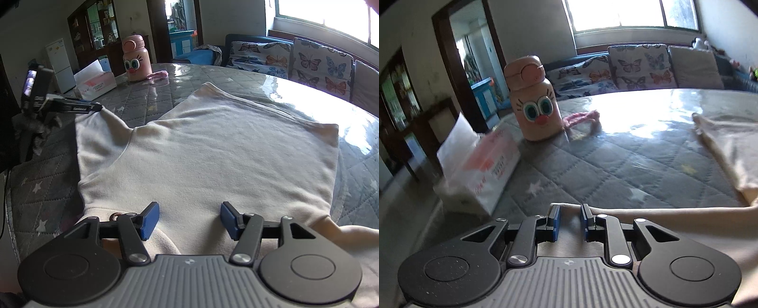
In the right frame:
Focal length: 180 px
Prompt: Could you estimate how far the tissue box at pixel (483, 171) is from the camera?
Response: About 199 mm.

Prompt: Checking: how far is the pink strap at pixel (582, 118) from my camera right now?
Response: About 319 mm.

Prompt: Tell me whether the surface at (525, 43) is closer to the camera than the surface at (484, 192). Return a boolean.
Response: False

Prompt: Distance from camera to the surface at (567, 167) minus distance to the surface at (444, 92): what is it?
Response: About -1614 mm.

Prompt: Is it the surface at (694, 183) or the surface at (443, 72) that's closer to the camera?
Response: The surface at (694, 183).

